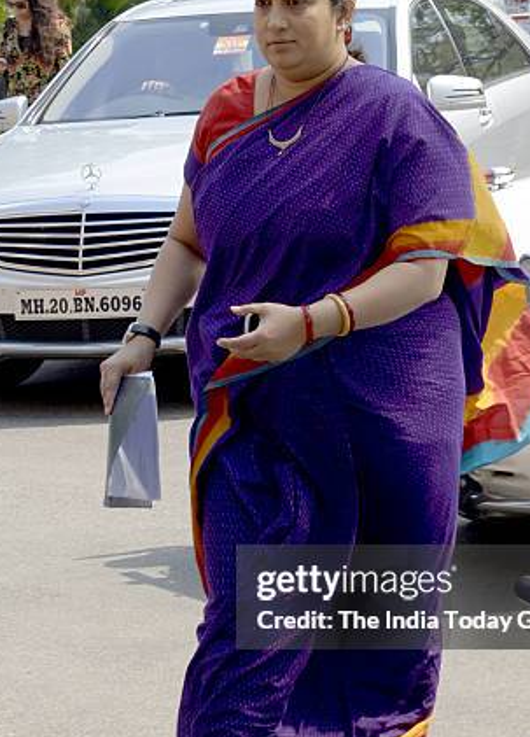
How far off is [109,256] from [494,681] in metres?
4.24

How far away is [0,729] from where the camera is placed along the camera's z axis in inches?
216

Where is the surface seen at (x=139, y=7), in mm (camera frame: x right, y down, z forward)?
(-608, -1740, 11367)

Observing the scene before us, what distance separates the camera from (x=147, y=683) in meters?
5.78

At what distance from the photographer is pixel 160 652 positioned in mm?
6067

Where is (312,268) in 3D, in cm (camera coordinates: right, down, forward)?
(9, -18, 426)

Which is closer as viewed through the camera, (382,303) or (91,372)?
(382,303)

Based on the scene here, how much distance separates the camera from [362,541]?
14.5ft

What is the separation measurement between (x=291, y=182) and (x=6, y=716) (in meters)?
1.89

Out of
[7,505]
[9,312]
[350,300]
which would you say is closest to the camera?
[350,300]

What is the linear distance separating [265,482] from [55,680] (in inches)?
68.5

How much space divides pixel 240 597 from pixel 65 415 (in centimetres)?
554

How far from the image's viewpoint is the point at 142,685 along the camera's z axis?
577cm

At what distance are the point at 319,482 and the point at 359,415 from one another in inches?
5.7

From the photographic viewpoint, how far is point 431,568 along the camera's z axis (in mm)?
4435

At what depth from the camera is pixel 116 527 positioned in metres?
7.61

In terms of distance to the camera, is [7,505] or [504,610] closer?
[504,610]

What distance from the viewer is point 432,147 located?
4.28m

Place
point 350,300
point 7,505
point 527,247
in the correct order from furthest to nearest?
point 7,505 → point 527,247 → point 350,300

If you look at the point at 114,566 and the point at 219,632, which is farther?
the point at 114,566

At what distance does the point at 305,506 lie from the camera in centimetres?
429

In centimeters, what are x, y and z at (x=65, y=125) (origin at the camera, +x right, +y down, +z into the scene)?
(-91, -111, 1074)

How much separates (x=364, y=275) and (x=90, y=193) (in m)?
5.50
